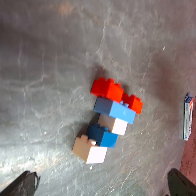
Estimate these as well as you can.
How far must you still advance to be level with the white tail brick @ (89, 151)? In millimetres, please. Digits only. 60
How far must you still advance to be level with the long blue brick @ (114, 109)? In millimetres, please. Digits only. 97
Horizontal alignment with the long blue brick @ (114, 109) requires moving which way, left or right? right
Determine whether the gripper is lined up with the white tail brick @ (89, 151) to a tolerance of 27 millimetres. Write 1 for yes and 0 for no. 0
